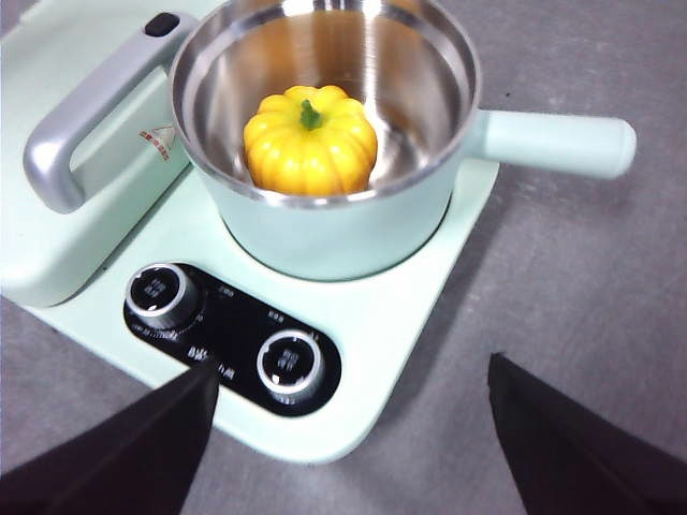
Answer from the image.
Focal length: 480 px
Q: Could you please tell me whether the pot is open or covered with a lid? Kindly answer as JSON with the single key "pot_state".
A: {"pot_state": "open"}
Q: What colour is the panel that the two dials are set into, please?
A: It is black.
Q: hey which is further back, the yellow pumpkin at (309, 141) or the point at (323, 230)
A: the yellow pumpkin
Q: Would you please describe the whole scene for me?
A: A pale green cooking appliance with two dials on a black panel sits on a dark grey surface. A matching pot with a shiny metal interior rests on it, holding a small yellow pumpkin with a green stem. To the left is another pale green part with a silver-grey handle, and two dark gripper fingers are visible at the bottom of the view.
